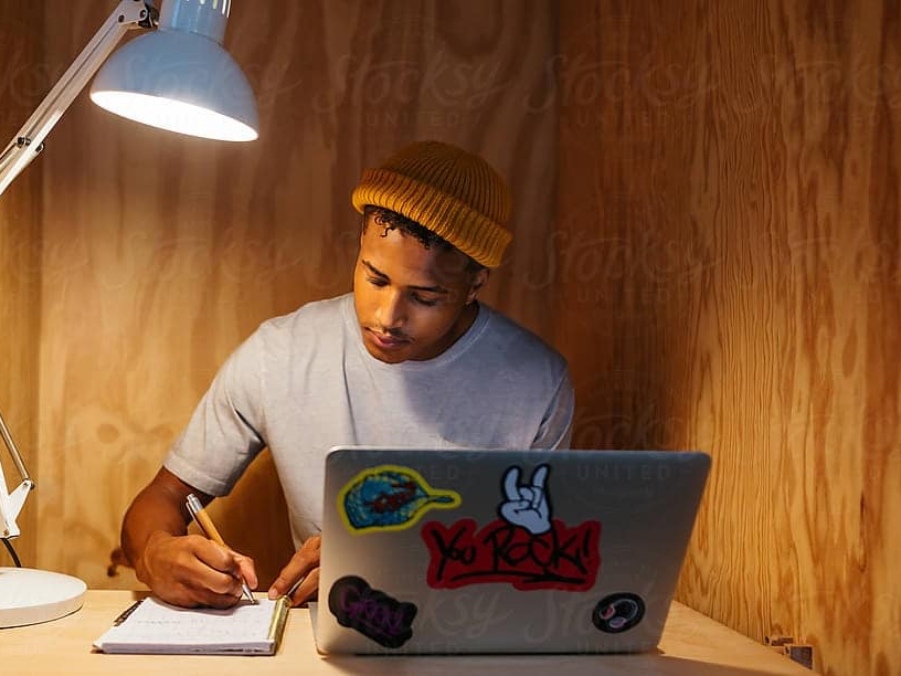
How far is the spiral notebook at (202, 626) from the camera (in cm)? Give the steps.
Edges: (104, 632), (283, 631)
Actual size ≈ 21.6 cm
Size in pixels = √((283 - 104)² + (632 - 631)²) = 179 px
Focal length ≈ 1000 px
Distance = focal length · actual size / size in pixels = 1000 · 21.6 / 179 = 120.7 cm
